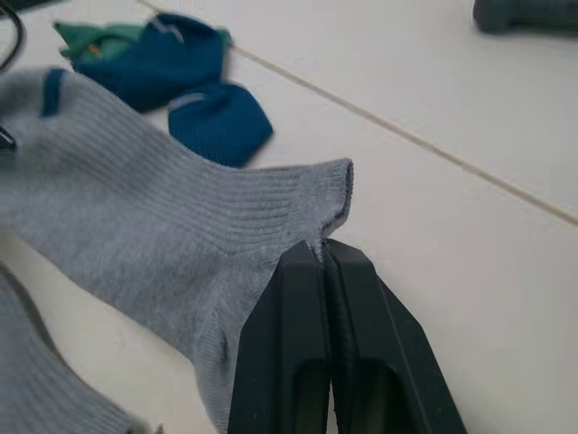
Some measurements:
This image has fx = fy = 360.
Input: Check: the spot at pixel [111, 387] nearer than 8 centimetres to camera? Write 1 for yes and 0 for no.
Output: 0
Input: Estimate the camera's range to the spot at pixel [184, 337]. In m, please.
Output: 0.12 metres
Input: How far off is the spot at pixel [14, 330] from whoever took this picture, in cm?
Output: 15 centimetres
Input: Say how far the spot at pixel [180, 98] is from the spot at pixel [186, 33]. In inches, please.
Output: 4 inches
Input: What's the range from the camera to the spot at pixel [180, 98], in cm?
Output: 28 centimetres
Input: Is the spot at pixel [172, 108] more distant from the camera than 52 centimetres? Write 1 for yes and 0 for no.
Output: 0
